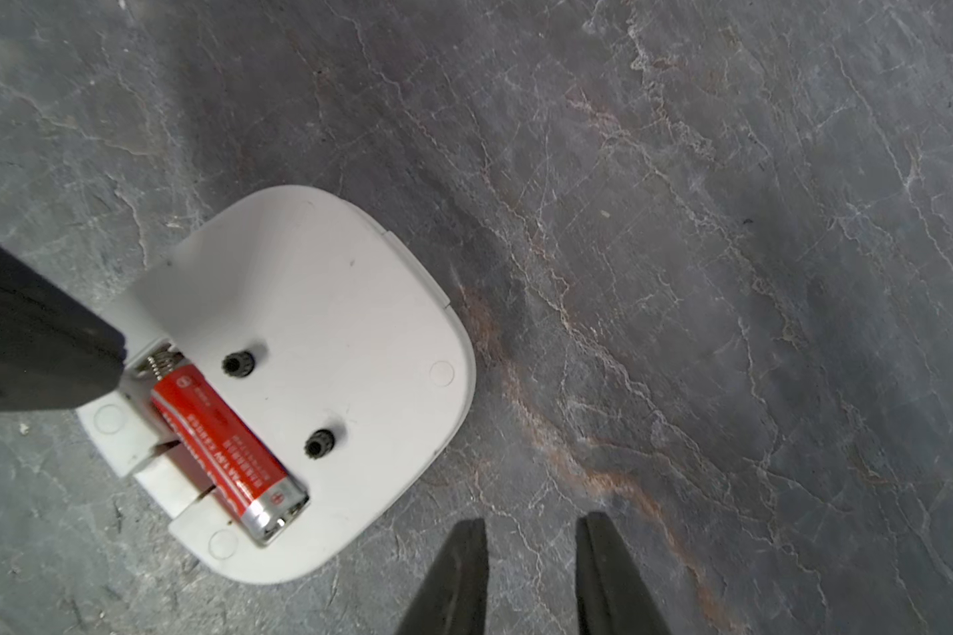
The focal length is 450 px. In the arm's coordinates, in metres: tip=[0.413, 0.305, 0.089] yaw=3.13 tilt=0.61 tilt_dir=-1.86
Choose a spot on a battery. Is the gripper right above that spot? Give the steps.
Battery: at (263, 496)
Spot straight below the gripper: (495, 468)
Offset right in the picture ≈ -0.067 m
Offset up in the picture ≈ 0.003 m
Picture right, in the arm's axes = (cos(yaw), sin(yaw)) = (cos(3.13), sin(3.13)) = (-1.000, 0.012)
Picture up, in the arm's axes = (-sin(yaw), cos(yaw)) = (-0.012, -1.000)
Move = offset right × picture right + offset up × picture up = -0.067 × (-1.000, 0.012) + 0.003 × (-0.012, -1.000) = (0.067, -0.004) m
Goal = tip + move = (0.413, 0.305) + (0.067, -0.004) = (0.480, 0.301) m
Length of the move = √(0.067² + (-0.004)²) = 0.067 m
Lined up (within 0.02 m)? 0.067 ≥ 0.02, so no
